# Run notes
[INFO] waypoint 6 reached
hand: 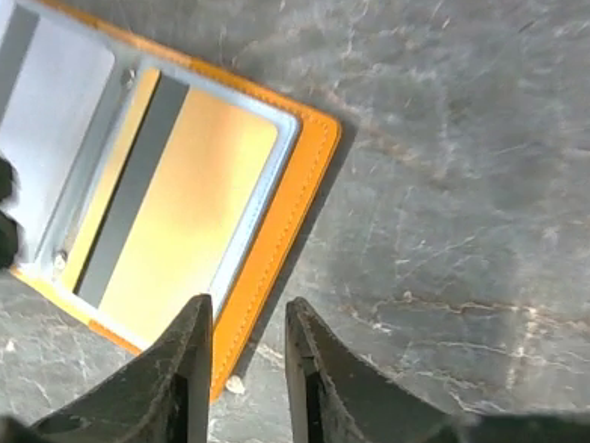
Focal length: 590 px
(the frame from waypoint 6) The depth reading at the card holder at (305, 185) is 7.5 inches.
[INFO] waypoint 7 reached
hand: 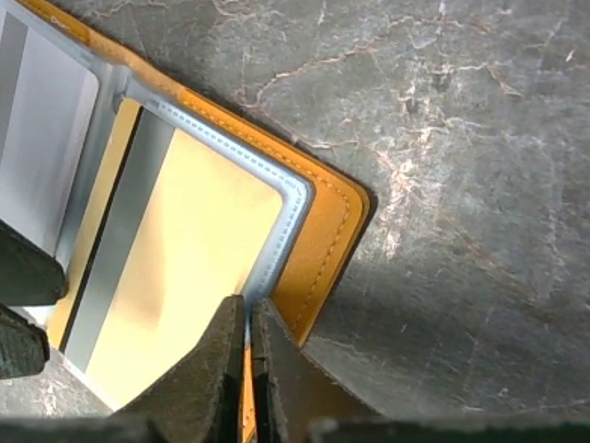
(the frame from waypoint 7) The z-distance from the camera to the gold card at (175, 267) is 6.3 inches.
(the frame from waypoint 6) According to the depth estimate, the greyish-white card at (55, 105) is 8.3 inches from the camera.
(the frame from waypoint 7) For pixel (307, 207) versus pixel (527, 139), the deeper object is pixel (307, 207).
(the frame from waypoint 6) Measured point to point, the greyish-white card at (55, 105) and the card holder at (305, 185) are 3.9 inches apart.
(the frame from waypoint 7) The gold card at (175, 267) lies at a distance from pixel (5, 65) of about 3.6 inches.
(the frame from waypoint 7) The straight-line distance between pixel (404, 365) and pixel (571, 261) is 1.7 inches.
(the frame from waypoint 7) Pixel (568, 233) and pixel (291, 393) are 2.5 inches apart.
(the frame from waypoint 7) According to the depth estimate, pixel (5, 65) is 7.4 inches from the camera.
